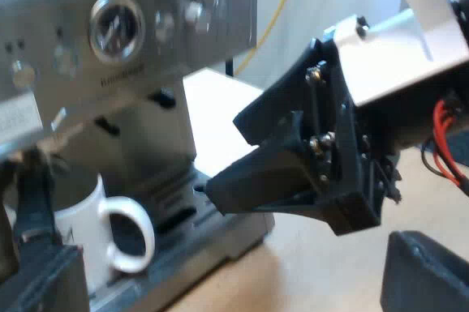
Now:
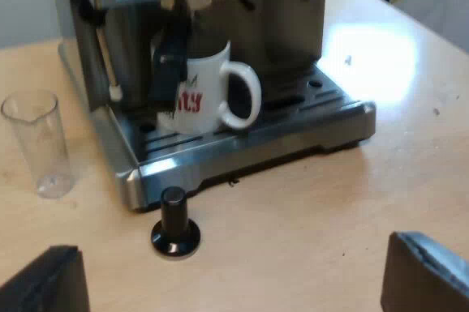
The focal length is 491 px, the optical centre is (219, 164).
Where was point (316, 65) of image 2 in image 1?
[195, 166]
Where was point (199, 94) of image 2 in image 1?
[79, 247]
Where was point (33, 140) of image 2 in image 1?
out of view
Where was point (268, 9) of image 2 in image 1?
[131, 125]
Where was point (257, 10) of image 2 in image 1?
[122, 132]
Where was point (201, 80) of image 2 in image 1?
[78, 232]
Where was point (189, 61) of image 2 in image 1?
[57, 214]
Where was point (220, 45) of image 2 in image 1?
[90, 185]
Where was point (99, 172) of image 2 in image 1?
out of view
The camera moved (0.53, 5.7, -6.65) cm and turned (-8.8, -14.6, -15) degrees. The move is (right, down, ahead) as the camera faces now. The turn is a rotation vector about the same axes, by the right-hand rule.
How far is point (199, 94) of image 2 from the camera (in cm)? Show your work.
In image 1: (79, 247)
Lens distortion: small
Without the rotation = (79, 247) rotated by (8.8, 14.6, 15) degrees = (201, 148)
Disparity in y = 148 - 94 = 54 px
Pixels from centre = 148 - 164 = -16 px
Depth = (focal length * move down - pixels from centre * move ahead) / disparity = (491 * 5.7 - (-16) * (-6.65)) / 54 = (2798.7 - 106.4) / 54 = 2692.3 / 54 = 49.9 cm
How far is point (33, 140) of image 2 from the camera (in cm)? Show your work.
In image 1: out of view, so can't triangulate
Depth ~ 47.5 cm
